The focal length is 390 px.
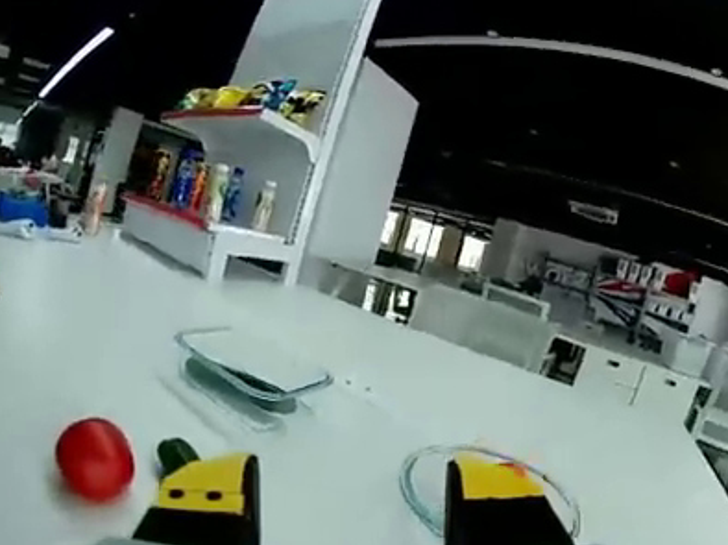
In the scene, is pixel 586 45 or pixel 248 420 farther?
pixel 586 45

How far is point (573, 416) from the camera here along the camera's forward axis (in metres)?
0.731

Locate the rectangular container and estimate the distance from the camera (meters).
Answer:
[246,368], 0.496 meters

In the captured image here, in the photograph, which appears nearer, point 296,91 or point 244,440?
point 244,440

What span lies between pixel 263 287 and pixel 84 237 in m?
0.693

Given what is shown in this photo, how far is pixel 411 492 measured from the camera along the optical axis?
274 millimetres

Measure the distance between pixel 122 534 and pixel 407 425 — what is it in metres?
0.420

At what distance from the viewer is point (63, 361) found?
38.7 cm

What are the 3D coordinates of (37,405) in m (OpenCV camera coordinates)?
(-0.342, 0.140, 0.282)

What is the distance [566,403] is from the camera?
81.1 cm

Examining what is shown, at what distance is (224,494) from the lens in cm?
8.2

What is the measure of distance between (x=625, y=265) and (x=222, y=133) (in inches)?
234.51

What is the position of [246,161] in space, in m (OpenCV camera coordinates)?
(-0.471, -0.447, 1.472)

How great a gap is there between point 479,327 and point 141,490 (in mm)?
1132

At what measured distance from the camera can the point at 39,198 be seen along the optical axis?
3.400 feet

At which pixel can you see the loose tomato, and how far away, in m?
(95, 457), 0.213 m

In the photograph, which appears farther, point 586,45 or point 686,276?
point 686,276

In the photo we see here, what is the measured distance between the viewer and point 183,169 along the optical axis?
4.142 ft

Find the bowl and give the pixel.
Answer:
[427, 488]

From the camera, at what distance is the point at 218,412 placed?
42.4cm
